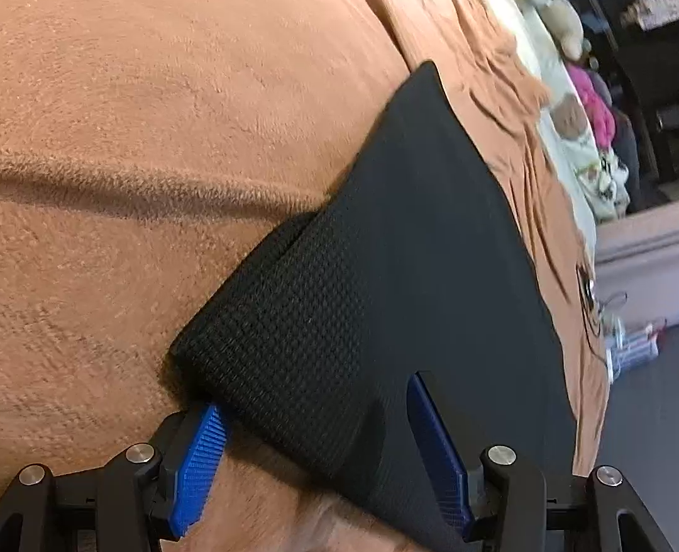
[request] Is the point at (361,457) nearer than 0.33 m to the camera or not? Answer yes or no.
[reply] yes
[request] how about the point at (205,27), is it farther than 0.06 m from the camera
Answer yes or no.
[reply] yes
[request] How far away does the point at (244,62) sit from the point where this was shot? Measure in m. Tell me briefly.
[reply] Maybe 0.145 m.
[request] what is distance of the point at (357,197) to the camera
Measure in m. Tell me briefly.
[reply] Close to 0.173 m.
[request] I'd like to know the distance between the point at (404,109) and the point at (357,197). Measure in m. Answer in a sentence.
[reply] The distance is about 0.109 m.
[request] Length of the straight line joining the point at (244,62) and the point at (177,550)? Measure in m. Answer in a sentence.
[reply] I get 0.182 m.
